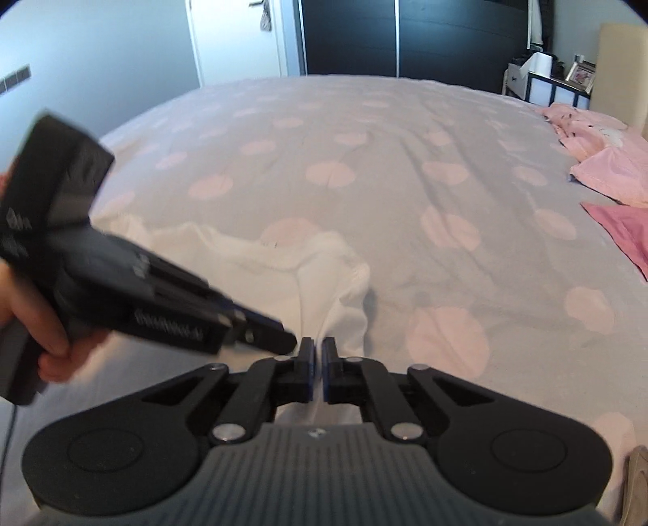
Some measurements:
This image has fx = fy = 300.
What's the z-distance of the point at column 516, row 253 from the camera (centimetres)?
~28.2 cm

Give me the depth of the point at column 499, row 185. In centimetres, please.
~39.0 cm

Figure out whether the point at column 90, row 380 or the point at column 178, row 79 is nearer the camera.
the point at column 90, row 380

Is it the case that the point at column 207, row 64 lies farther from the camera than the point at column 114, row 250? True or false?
true

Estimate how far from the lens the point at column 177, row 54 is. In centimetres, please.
~187.8 cm

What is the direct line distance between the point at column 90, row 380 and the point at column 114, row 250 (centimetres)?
~14.4 cm

